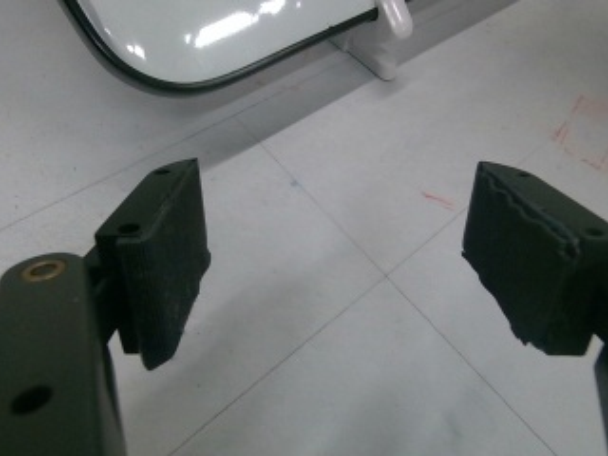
Along the optical axis, the point at (327, 19) is offset behind the point at (65, 263) by 88 mm.
The distance from the point at (403, 137) to the point at (14, 95) is 167 mm.
Of the point at (251, 428) and the point at (403, 137), the camera is closer to the point at (251, 428).
